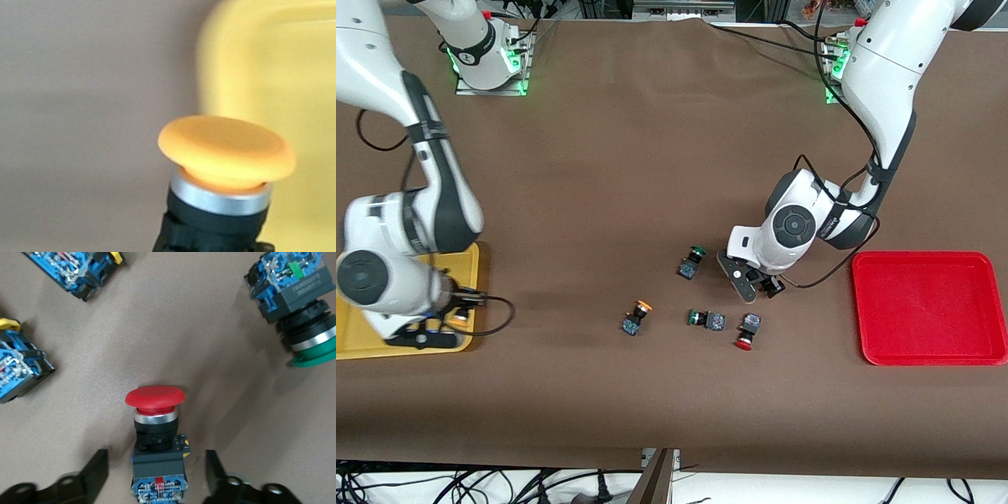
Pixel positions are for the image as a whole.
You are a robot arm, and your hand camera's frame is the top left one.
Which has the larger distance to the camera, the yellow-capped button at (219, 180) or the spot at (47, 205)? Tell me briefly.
The spot at (47, 205) is deeper.

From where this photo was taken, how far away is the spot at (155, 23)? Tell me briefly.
25.6 cm, roughly.

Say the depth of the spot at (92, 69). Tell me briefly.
That's 26.5 cm.

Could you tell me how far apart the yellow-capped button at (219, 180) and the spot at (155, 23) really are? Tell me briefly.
13.8 cm or so.

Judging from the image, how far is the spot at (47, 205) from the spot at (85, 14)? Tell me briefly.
Best guess: 10.6 cm.

